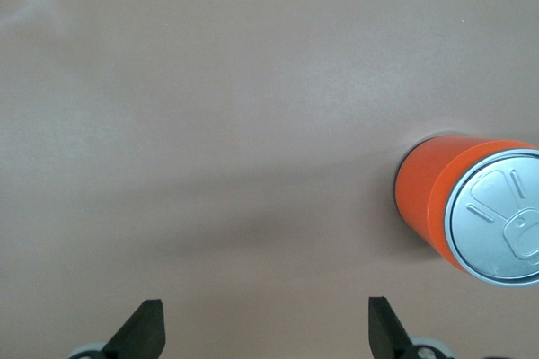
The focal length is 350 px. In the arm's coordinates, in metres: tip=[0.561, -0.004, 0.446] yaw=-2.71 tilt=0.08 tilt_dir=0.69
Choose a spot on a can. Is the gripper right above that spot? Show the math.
Can: pixel (490, 201)
Where the gripper would land: (302, 174)
Error right in the picture ≈ 0.225 m
Error up in the picture ≈ -0.006 m
Picture right, in the arm's axes = (cos(yaw), sin(yaw)) = (cos(-2.71), sin(-2.71)) = (-0.908, -0.418)
Picture up, in the arm's axes = (-sin(yaw), cos(yaw)) = (0.418, -0.908)
Move = error right · picture right + error up · picture up = 0.225 · (-0.908, -0.418) + (-0.006) · (0.418, -0.908) = (-0.207, -0.089) m
Target = tip + move = (0.561, -0.004) + (-0.207, -0.089) = (0.354, -0.093) m
Distance to move = √((-0.207)² + (-0.089)²) = 0.225 m
Lined up (within 0.02 m)? 0.225 ≥ 0.02, so no
